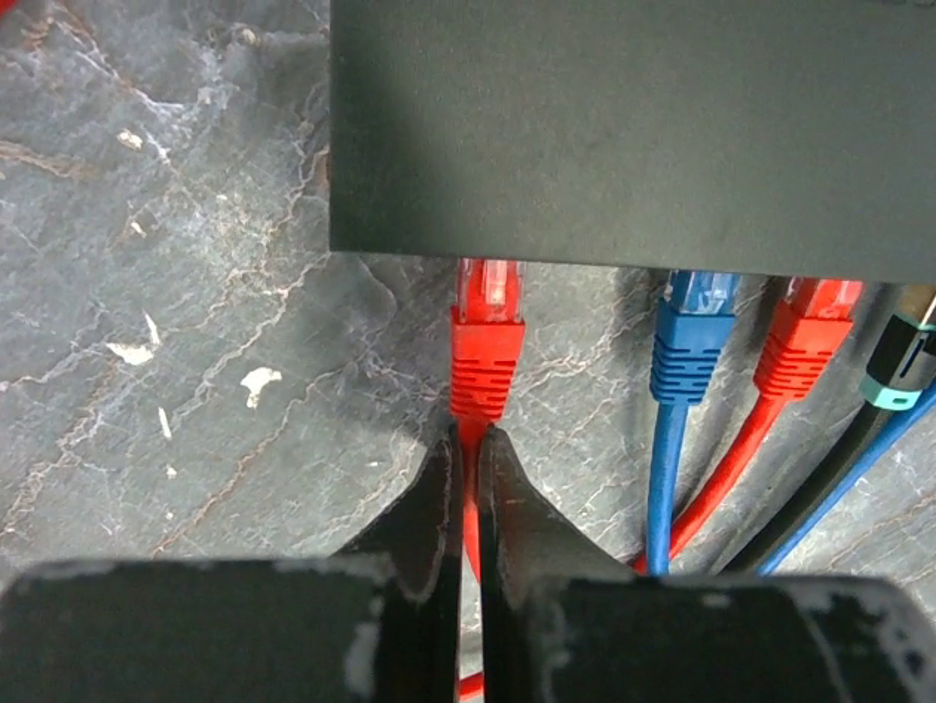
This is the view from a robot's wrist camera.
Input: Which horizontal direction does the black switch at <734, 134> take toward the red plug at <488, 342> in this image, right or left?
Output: left
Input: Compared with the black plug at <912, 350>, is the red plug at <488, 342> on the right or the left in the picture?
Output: left
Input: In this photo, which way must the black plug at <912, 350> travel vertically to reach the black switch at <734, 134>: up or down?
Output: up
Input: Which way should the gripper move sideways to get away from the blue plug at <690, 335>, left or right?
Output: left
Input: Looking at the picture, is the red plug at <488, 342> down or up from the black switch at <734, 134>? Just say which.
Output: down
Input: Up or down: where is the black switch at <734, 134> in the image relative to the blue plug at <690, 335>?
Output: up
